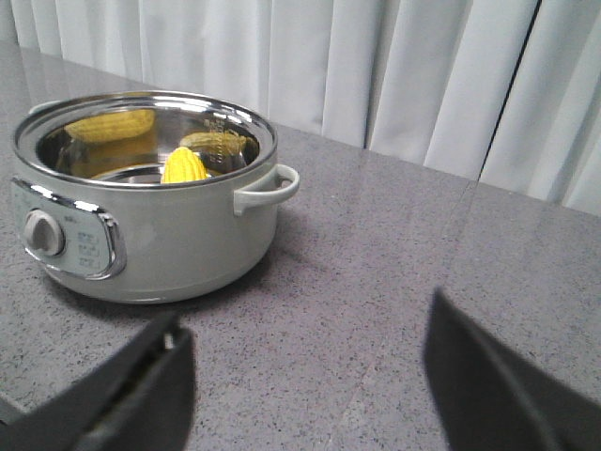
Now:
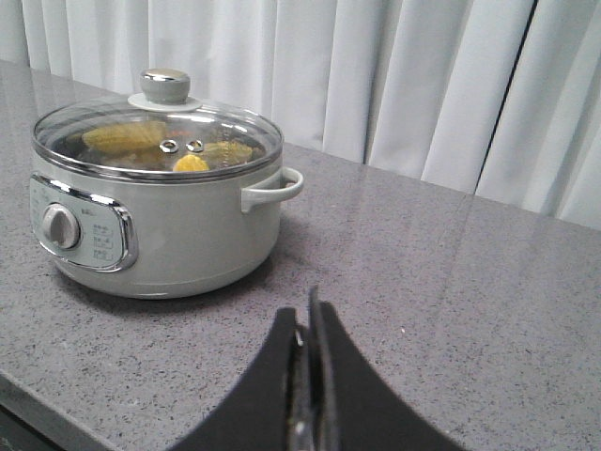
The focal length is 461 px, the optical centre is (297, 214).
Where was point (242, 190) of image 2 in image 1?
[235, 192]
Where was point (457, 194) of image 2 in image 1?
[461, 180]
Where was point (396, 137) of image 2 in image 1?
[398, 121]
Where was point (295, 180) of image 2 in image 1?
[291, 179]
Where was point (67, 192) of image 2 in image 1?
[49, 198]
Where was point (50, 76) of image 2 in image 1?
[39, 55]
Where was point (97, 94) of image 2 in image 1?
[88, 74]
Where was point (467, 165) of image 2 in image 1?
[471, 151]
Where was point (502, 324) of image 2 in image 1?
[506, 325]
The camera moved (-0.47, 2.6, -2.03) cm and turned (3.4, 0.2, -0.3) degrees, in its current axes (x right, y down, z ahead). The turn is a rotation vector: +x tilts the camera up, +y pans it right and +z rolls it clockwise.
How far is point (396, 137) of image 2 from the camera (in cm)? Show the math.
Match in image 1: (398, 121)
Lens distortion: small
Corrected for the turn = (398, 121) rotated by (-3.4, -0.2, 0.3) degrees = (396, 150)
Shift in y = 150 - 137 = 13 px
Pixels from centre = 150 - 214 = -64 px
Depth = (focal length * move down - pixels from centre * move ahead) / shift = (461 * 2.6 - (-64) * (-2.03)) / 13 = (1198.6 - 129.92) / 13 = 1068.68 / 13 = 82.2 cm
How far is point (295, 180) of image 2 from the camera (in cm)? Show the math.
Match in image 1: (291, 179)
Lens distortion: small
Corrected for the turn = (291, 179) rotated by (-3.4, -0.2, 0.3) degrees = (290, 206)
Shift in y = 206 - 180 = 26 px
Pixels from centre = 206 - 214 = -8 px
Depth = (focal length * move down - pixels from centre * move ahead) / shift = (461 * 2.6 - (-8) * (-2.03)) / 26 = (1198.6 - 16.24) / 26 = 1182.36 / 26 = 45.5 cm
